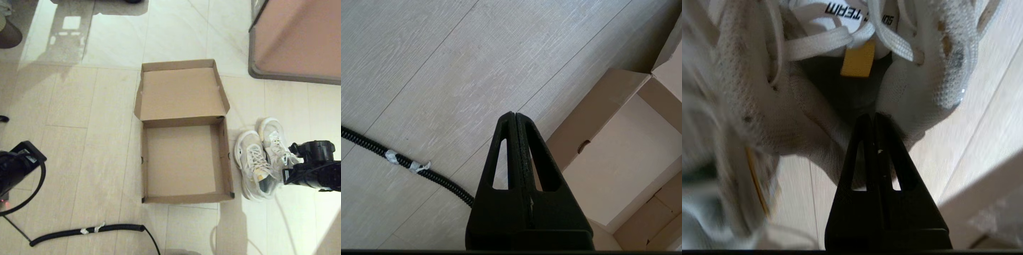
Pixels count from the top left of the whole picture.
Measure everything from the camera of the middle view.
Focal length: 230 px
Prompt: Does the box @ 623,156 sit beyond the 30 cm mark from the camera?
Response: Yes

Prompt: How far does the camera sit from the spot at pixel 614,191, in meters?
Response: 0.587 m

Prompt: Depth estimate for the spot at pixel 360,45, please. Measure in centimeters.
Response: 41.8 cm

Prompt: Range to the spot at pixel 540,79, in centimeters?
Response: 47.1 cm

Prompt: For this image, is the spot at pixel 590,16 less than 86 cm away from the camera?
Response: Yes

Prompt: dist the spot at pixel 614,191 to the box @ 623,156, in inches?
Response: 3.9 in

